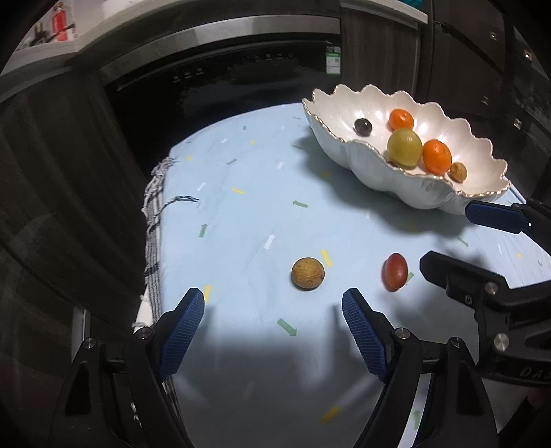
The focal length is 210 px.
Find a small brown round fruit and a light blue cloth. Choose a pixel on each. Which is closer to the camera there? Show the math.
Small brown round fruit: at (307, 273), depth: about 13.7 cm
Light blue cloth: at (251, 385), depth: about 10.8 cm
Comparison: 10.8 < 13.7
Closer: light blue cloth
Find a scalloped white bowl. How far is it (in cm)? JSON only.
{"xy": [331, 115], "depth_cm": 25.7}
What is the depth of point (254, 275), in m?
0.157
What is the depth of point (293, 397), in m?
0.101
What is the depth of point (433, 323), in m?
0.115
